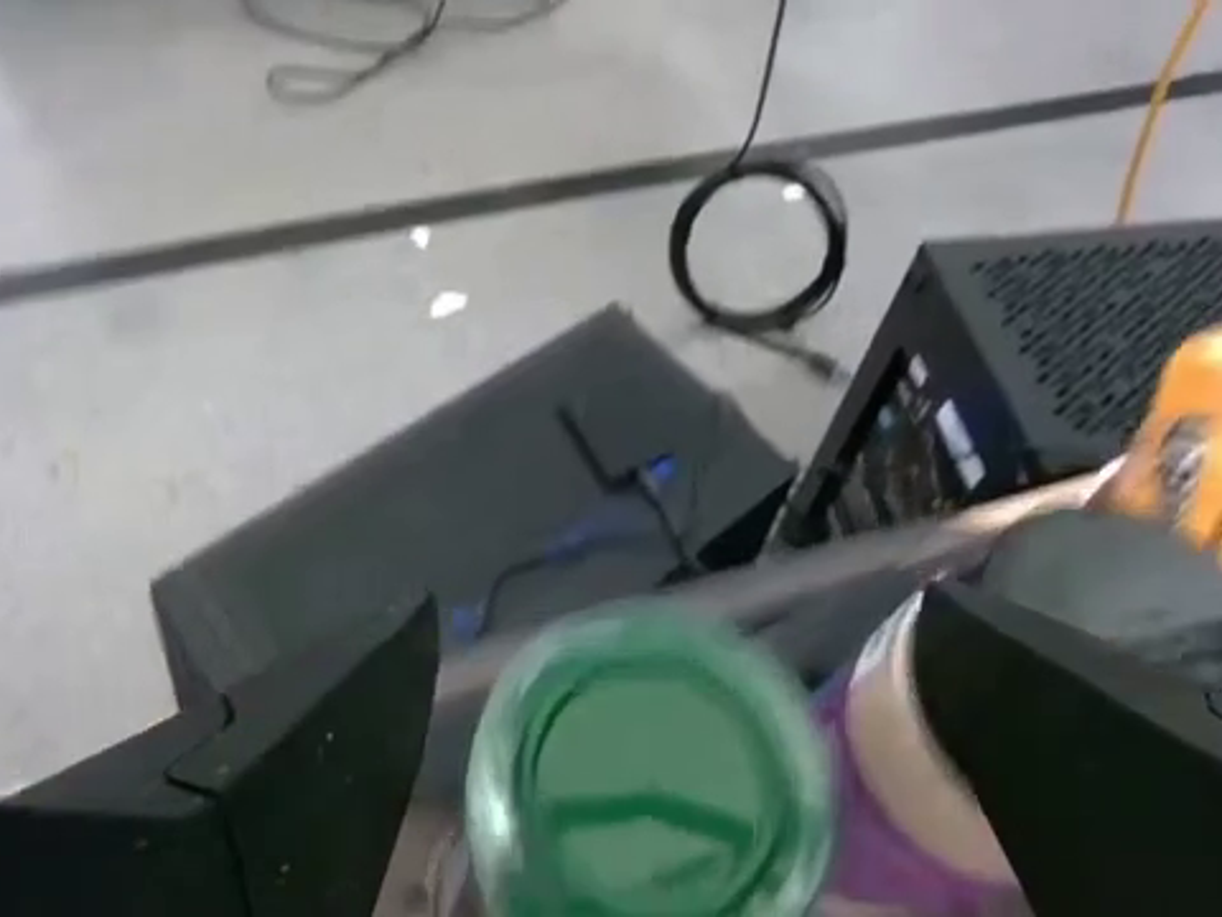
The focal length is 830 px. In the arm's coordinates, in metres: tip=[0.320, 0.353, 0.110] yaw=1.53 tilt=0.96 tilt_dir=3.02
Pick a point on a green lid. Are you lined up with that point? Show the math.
Green lid: pixel (645, 762)
Where the gripper would land if it went straight down: (673, 610)
Error right in the image ≈ -0.005 m
Error up in the image ≈ -0.021 m
Image right, in the arm's axes = (cos(yaw), sin(yaw)) = (cos(1.53), sin(1.53)) = (0.041, 0.999)
Image up, in the arm's axes = (-sin(yaw), cos(yaw)) = (-0.999, 0.041)
Move = error right · image right + error up · image up = -0.005 · (0.041, 0.999) + (-0.021) · (-0.999, 0.041) = (0.021, -0.006) m
Target = tip + move = (0.320, 0.353) + (0.021, -0.006) = (0.341, 0.347) m
Distance to move = √(0.021² + (-0.006)²) = 0.022 m
Lined up (within 0.02 m)? 0.022 ≥ 0.02, so no
